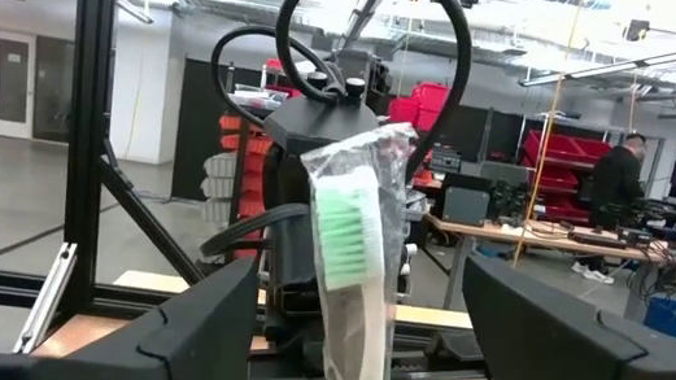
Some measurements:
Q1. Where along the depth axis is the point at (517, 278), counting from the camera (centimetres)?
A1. 8.9 centimetres from the camera.

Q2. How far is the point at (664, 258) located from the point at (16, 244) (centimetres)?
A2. That's roughly 399.3 centimetres.

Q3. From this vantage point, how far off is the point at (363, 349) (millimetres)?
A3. Close to 117 millimetres.

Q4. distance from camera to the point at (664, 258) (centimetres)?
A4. Roughly 229.3 centimetres.

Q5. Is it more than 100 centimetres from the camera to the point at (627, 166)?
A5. Yep.

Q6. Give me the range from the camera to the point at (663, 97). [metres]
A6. 4.857 metres, roughly.

